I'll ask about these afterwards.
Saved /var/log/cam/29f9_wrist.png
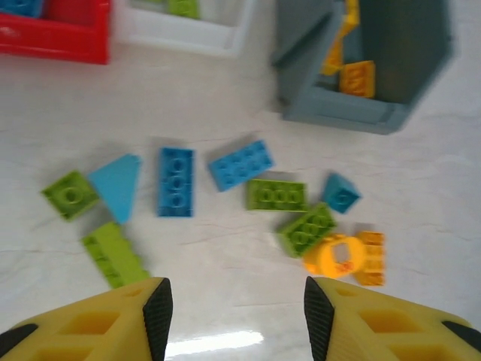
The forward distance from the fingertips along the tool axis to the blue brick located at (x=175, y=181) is 0.175 m.
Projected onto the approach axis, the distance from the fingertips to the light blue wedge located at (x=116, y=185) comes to 0.146 m.
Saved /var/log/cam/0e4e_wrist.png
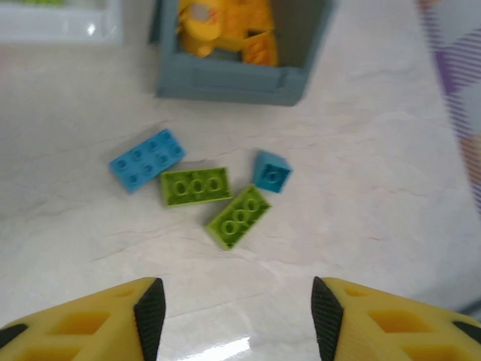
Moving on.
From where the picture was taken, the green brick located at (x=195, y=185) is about 0.279 m away.
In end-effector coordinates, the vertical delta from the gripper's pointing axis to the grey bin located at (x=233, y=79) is 0.037 m up.
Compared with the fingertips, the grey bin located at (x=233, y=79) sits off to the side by 0.003 m left.
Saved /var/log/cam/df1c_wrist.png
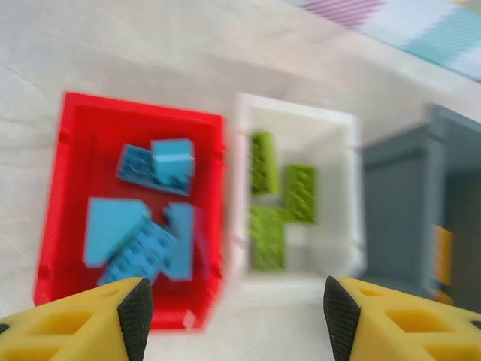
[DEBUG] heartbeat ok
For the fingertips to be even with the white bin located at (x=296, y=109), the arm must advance 0.199 m.
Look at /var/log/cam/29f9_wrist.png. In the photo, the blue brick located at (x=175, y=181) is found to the left of the gripper.
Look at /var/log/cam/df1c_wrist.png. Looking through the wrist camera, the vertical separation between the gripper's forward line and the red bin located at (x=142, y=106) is 0.026 m up.
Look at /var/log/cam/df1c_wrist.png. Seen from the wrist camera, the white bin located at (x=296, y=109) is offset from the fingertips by 0.055 m right.
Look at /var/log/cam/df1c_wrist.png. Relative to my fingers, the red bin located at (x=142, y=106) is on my left.
